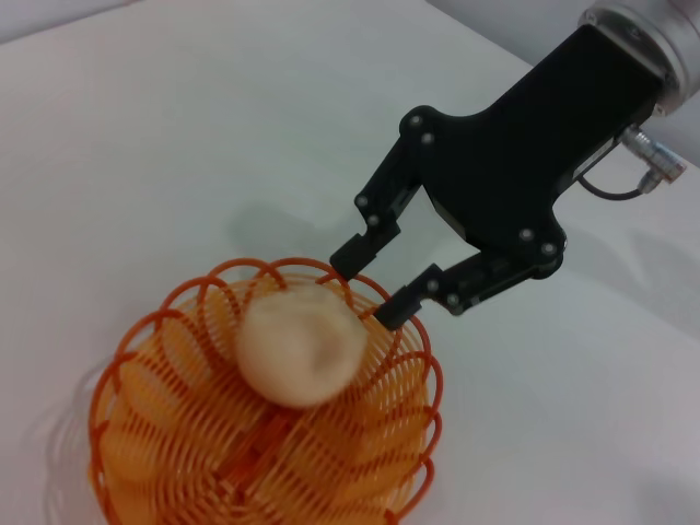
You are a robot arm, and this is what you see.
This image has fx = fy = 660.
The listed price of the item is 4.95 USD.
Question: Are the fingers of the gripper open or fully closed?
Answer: The fingers of the gripper are open, with a gap between their tips.

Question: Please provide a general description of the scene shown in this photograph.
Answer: A black robotic gripper with two jointed fingers reaches in from the upper right over a pale, plain surface. Below it is an orange woven basket with a looped rim, which holds a rounded, cream-coloured object that appears slightly blurred.

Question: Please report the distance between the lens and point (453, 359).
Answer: 413 mm

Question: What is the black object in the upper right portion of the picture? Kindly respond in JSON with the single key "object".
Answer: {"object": "robotic gripper"}

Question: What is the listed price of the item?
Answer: 4.95 USD

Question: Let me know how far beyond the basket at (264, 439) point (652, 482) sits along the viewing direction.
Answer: 118 mm

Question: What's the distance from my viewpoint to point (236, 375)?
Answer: 312 mm

